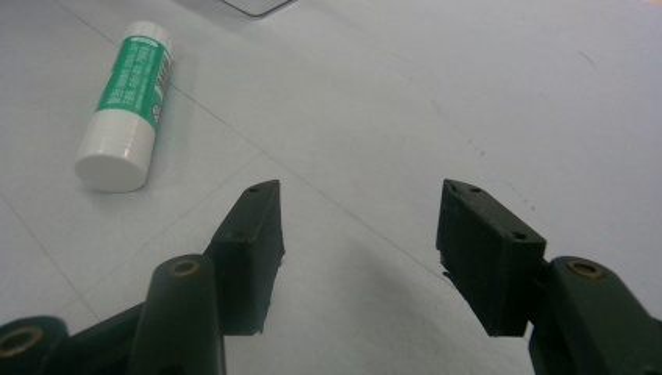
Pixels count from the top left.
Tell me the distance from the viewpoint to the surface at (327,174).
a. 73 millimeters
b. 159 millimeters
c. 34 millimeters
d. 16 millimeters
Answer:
b
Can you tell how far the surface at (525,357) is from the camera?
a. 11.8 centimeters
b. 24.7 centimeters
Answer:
a
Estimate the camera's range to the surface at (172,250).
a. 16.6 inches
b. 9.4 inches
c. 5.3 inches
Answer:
c
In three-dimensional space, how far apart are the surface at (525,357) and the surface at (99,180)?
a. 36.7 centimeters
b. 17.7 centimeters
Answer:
b
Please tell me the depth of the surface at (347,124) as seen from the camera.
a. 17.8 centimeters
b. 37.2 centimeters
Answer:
a
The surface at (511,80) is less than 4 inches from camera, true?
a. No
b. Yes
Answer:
a
